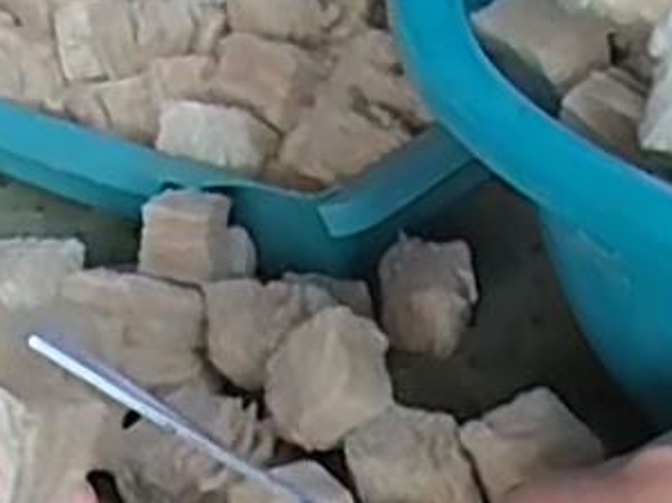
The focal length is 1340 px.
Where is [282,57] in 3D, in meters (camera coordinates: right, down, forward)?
(-0.018, -0.064, 0.446)

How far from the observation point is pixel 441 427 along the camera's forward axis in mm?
349

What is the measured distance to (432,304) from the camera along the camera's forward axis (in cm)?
39.8

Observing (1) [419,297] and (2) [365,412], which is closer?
(2) [365,412]

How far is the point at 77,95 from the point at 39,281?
0.13 meters

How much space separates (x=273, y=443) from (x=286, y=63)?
14.2 cm

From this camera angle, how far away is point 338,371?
340 millimetres

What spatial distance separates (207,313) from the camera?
0.38 m

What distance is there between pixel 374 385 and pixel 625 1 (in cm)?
11.8

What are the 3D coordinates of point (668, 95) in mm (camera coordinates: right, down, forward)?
(70, -33, 280)

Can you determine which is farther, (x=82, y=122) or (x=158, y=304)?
(x=82, y=122)

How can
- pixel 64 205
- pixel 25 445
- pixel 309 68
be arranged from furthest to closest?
1. pixel 64 205
2. pixel 309 68
3. pixel 25 445

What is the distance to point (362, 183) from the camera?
15.97 inches

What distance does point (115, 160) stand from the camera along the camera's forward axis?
447mm

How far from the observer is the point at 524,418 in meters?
0.34

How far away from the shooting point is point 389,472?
340 millimetres

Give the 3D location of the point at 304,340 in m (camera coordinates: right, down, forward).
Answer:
(-0.008, 0.023, 0.350)

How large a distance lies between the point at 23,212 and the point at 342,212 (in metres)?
0.16

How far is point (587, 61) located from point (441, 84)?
42 millimetres

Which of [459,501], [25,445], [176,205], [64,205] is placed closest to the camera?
[25,445]

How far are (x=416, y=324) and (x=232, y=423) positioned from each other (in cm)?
6.9

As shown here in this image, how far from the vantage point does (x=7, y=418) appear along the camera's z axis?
0.767 feet
